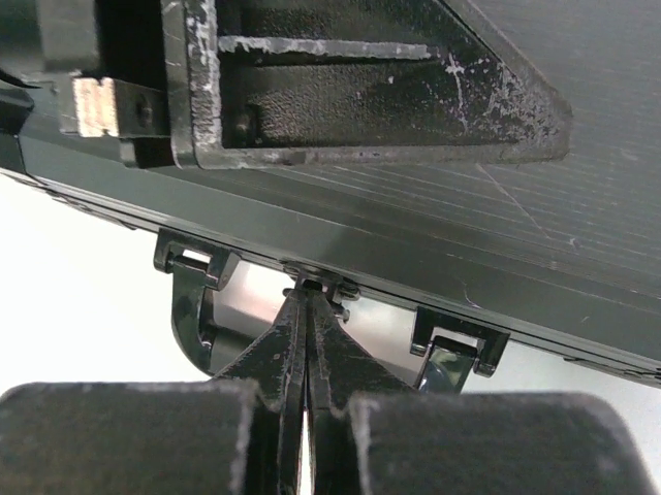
From the camera's viewpoint, the closer of the surface at (102,171) and the surface at (147,156) is the surface at (147,156).
The z-distance from the camera to the surface at (449,291) is 140 mm.
The surface at (10,219) has a depth from the camera of 263 mm.
Measured from the camera, the surface at (429,203) is 140 mm away.
The depth at the surface at (331,262) is 148 mm.
The depth of the surface at (314,134) is 104 mm.
